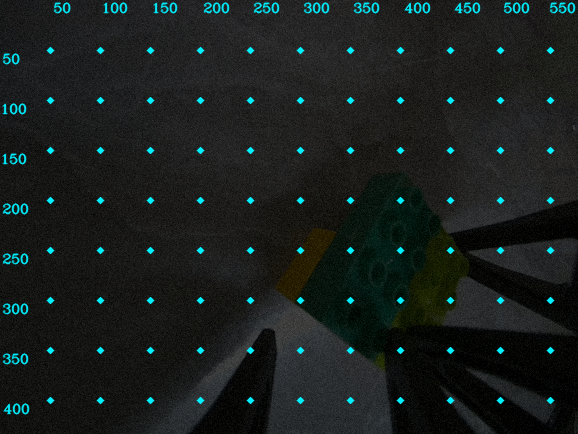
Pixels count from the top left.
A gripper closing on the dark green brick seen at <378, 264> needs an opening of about 1.4 inches.
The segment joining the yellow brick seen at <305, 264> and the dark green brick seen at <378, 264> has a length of 1.3 inches.
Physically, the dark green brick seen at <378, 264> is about 2.5 inches in length.
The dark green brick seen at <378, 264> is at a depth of 3.9 inches.
